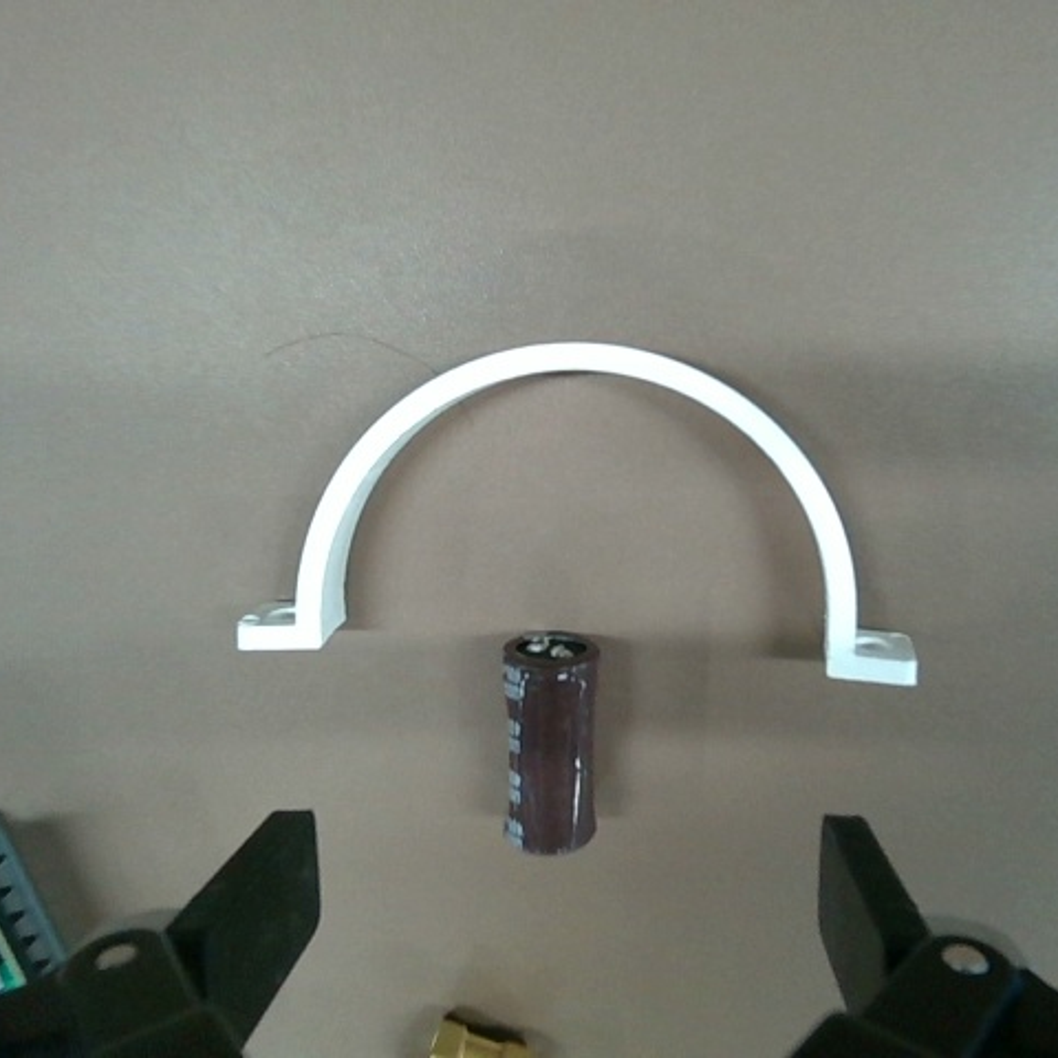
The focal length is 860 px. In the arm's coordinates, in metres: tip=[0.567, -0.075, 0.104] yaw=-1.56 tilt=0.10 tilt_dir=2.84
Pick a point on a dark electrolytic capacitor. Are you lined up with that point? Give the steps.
Dark electrolytic capacitor: pixel (549, 666)
Going straight down, the gripper lands at: (596, 693)
Gap right in the picture ~ -0.013 m
Gap up in the picture ~ 0.010 m
Picture right, in the arm's axes = (cos(yaw), sin(yaw)) = (cos(-1.56), sin(-1.56)) = (0.011, -1.000)
Picture up, in the arm's axes = (-sin(yaw), cos(yaw)) = (1.000, 0.011)
Move = gap right * picture right + gap up * picture up = -0.013 * (0.011, -1.000) + 0.010 * (1.000, 0.011) = (0.010, 0.013) m
New position = tip + move = (0.567, -0.075) + (0.010, 0.013) = (0.577, -0.062) m
Length of the move = sqrt(0.010**2 + 0.013**2) = 0.016 m
Lined up (within 0.02 m)? 0.016 < 0.02, so yes
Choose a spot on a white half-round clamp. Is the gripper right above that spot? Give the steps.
White half-round clamp: pixel (285, 627)
Going straight down, the gripper lands at: (596, 693)
Gap right in the picture ~ -0.090 m
Gap up in the picture ~ 0.022 m
Picture right, in the arm's axes = (cos(yaw), sin(yaw)) = (cos(-1.56), sin(-1.56)) = (0.011, -1.000)
Picture up, in the arm's axes = (-sin(yaw), cos(yaw)) = (1.000, 0.011)
Move = gap right * picture right + gap up * picture up = -0.090 * (0.011, -1.000) + 0.022 * (1.000, 0.011) = (0.021, 0.090) m
New position = tip + move = (0.567, -0.075) + (0.021, 0.090) = (0.588, 0.015) m
Length of the move = sqrt(0.021**2 + 0.090**2) = 0.092 m
Lined up (within 0.02 m)? 0.092 >= 0.02, so no
